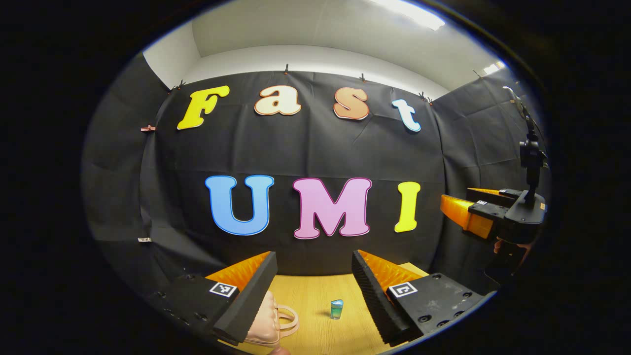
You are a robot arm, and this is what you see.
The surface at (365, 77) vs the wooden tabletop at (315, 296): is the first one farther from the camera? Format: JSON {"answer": true}
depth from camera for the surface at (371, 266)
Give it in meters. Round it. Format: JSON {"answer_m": 0.11}
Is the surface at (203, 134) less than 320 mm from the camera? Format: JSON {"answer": false}
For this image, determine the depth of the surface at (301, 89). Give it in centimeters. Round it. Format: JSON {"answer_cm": 76}
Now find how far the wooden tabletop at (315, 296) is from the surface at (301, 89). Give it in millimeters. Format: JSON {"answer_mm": 1200}
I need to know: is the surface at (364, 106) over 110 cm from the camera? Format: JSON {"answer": false}
